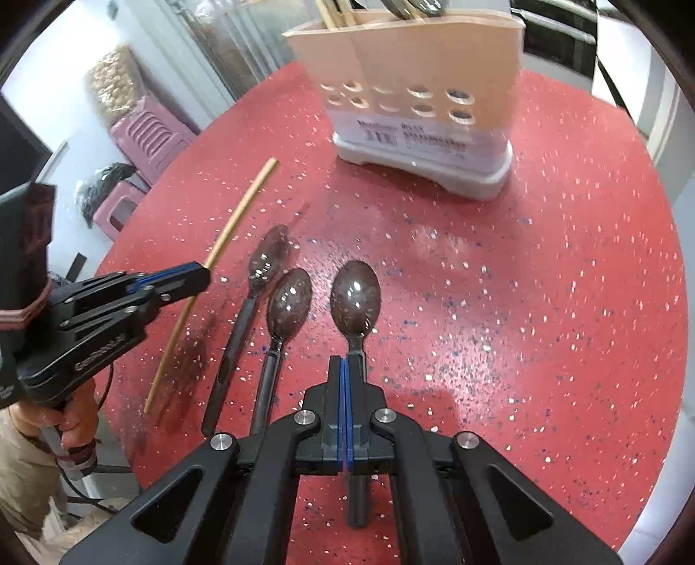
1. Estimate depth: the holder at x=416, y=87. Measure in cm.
roughly 11.2 cm
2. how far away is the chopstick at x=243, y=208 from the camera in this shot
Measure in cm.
roughly 18.5 cm
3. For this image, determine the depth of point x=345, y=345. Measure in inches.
roughly 6.5 in
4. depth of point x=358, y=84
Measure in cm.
roughly 13.0 cm
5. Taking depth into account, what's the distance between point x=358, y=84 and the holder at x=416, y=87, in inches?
roughly 1.6 in
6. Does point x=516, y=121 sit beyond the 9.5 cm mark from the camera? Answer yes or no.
yes
